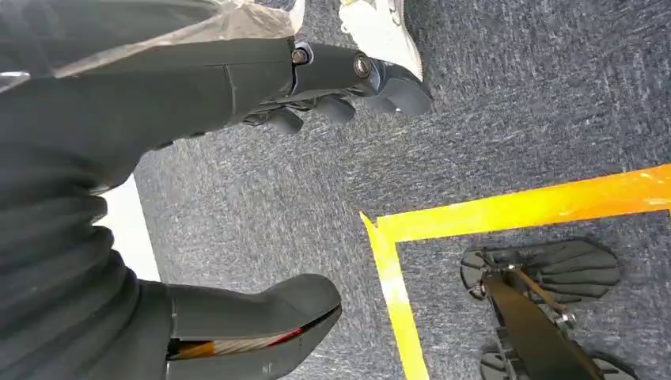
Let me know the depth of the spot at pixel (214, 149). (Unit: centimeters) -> The spot at pixel (214, 149) sits about 120 centimeters away.
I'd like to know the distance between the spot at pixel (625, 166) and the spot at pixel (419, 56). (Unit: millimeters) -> I'd say 416 millimeters.
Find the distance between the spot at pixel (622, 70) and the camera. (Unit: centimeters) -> That's 52 centimeters.
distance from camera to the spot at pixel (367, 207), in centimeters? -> Around 86 centimeters.
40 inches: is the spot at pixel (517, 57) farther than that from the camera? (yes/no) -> No
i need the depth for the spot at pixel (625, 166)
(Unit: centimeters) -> Its depth is about 54 centimeters.
